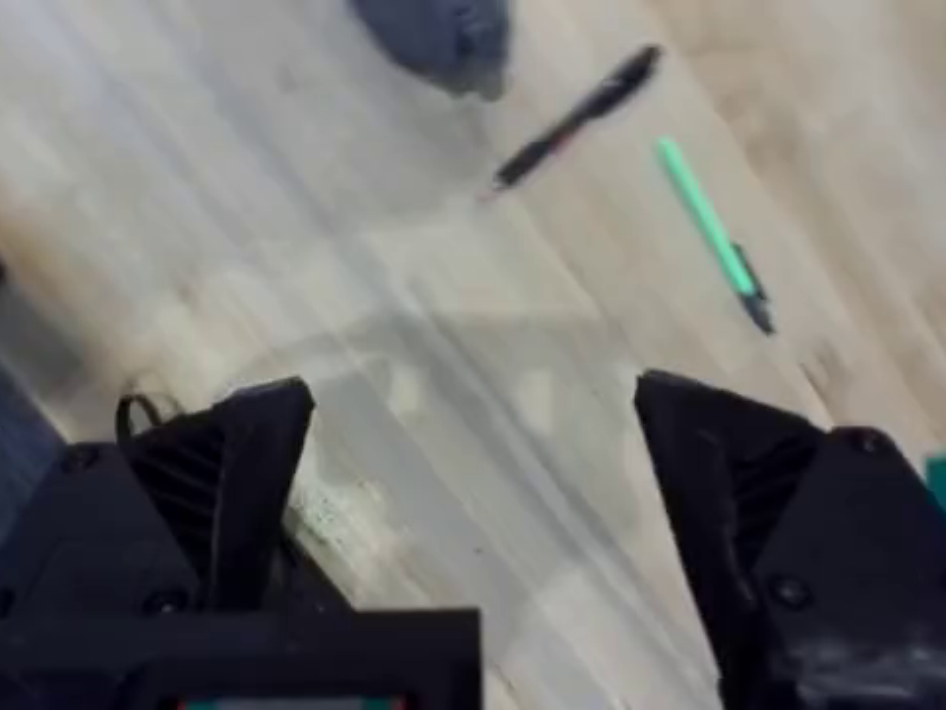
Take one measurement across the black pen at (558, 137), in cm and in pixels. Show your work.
Real size ≈ 13.6 cm
Edges: (492, 193), (661, 51)
Apparent size = sqrt((661 - 492)^2 + (193 - 51)^2) = 221 px
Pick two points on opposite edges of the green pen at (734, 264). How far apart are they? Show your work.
Real size ≈ 14.4 cm
Edges: (664, 139), (772, 332)
Apparent size = sqrt((772 - 664)^2 + (332 - 139)^2) = 221 px
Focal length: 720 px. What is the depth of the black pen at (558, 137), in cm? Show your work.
Depth = focal length * real size / apparent size = 720 * 13.6 / 221 = 44.3 cm
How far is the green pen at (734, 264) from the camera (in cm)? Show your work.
Depth = focal length * real size / apparent size = 720 * 14.4 / 221 = 46.9 cm
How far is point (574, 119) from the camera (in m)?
0.45
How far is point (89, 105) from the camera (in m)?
0.42
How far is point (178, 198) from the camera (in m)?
0.43
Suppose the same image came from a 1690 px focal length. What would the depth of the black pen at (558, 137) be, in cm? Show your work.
Depth = focal length * real size / apparent size = 1690 * 13.6 / 221 = 104.0 cm
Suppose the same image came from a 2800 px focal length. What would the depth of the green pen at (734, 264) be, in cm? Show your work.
Depth = focal length * real size / apparent size = 2800 * 14.4 / 221 = 182.4 cm
